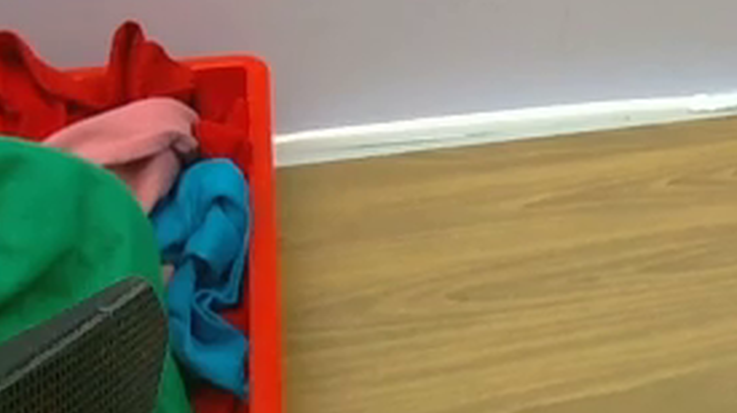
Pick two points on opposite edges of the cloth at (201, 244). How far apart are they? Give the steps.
Real size ≈ 10.8 cm
Edges: (201, 162), (201, 376)
Size in pixels = 376 − 162 = 214 px
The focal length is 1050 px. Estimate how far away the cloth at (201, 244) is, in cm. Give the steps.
Distance from the camera = focal length × real size ÷ size in pixels = 1050 × 10.8 ÷ 214 = 53.0 cm
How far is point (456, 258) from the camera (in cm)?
62.9
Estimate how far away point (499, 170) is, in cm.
69.7
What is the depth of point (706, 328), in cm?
58.7
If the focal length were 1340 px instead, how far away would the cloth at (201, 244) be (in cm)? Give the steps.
Distance from the camera = focal length × real size ÷ size in pixels = 1340 × 10.8 ÷ 214 = 67.6 cm
